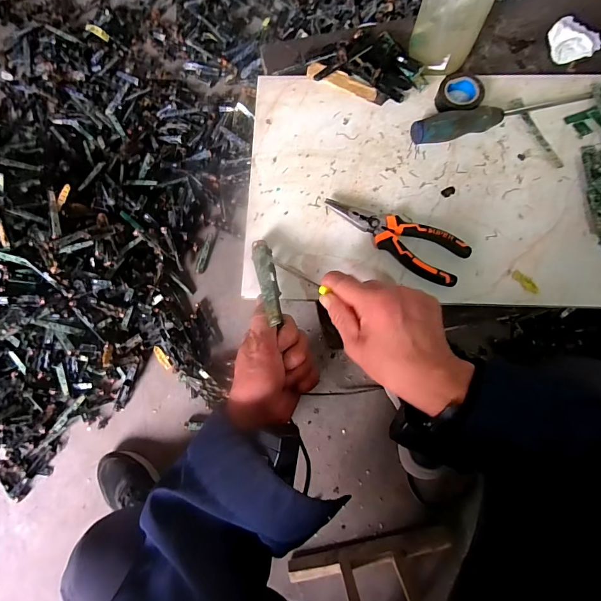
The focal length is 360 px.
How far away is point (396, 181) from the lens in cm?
42.1

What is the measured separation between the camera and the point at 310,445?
2.485 ft

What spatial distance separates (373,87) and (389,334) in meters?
0.328

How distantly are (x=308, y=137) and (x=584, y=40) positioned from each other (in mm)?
359

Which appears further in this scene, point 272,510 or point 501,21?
point 501,21

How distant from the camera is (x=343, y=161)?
0.426 metres

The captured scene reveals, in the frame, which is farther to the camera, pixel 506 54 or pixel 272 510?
pixel 506 54

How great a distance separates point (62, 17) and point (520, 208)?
50.31 inches

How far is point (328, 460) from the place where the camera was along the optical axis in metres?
0.742

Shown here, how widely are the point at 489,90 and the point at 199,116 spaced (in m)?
0.708

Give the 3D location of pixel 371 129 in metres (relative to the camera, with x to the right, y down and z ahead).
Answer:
(0.085, -0.206, 0.437)

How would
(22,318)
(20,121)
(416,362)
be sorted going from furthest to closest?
(20,121) > (22,318) > (416,362)

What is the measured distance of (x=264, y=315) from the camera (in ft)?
1.085

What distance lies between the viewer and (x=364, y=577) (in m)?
0.693

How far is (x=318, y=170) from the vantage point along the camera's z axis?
0.422 m

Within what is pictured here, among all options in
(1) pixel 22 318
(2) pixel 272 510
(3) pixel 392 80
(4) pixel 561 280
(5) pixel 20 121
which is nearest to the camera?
(2) pixel 272 510

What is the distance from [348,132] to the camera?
435 mm

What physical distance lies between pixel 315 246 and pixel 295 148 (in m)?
0.125

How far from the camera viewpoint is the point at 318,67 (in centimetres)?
44.9

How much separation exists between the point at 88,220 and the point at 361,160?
0.629 meters

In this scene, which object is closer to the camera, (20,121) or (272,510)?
(272,510)

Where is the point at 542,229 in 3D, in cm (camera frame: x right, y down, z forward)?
(26.4, -7.7, 40.5)

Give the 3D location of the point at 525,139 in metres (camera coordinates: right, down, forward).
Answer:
(0.263, -0.189, 0.433)
